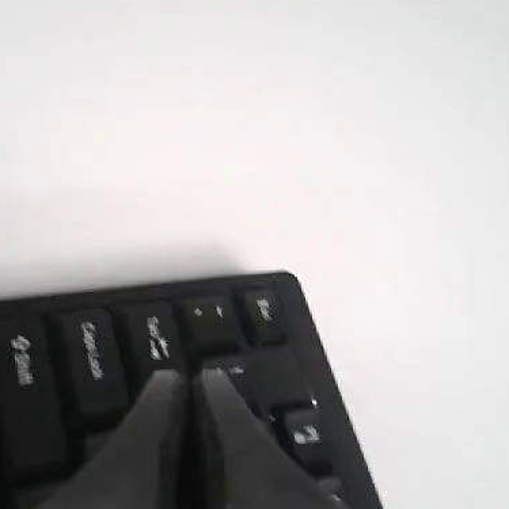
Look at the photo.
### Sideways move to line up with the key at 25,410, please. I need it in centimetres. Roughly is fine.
Estimate: 4 centimetres left.

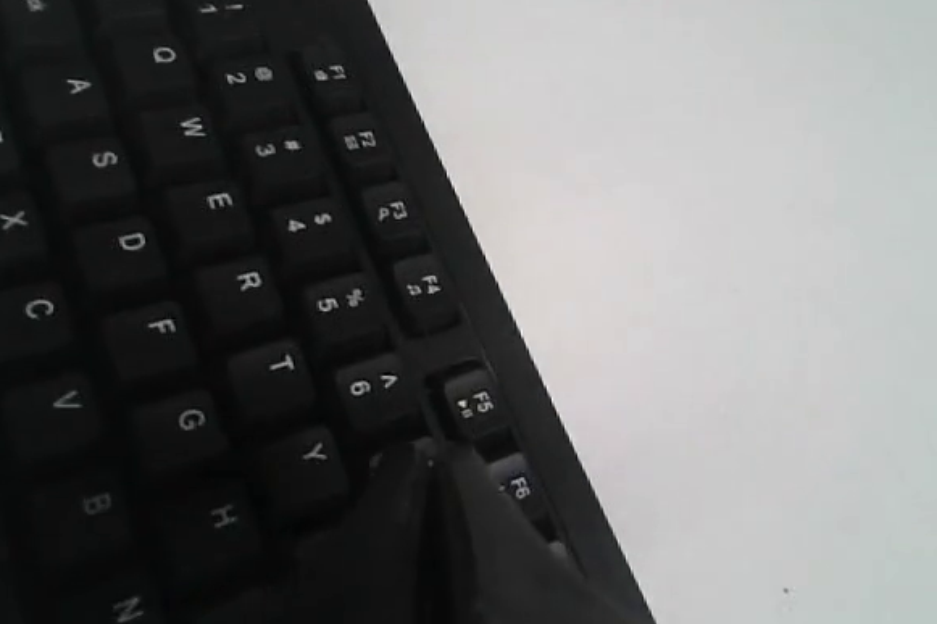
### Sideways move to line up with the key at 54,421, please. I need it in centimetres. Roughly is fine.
Estimate: 6 centimetres left.

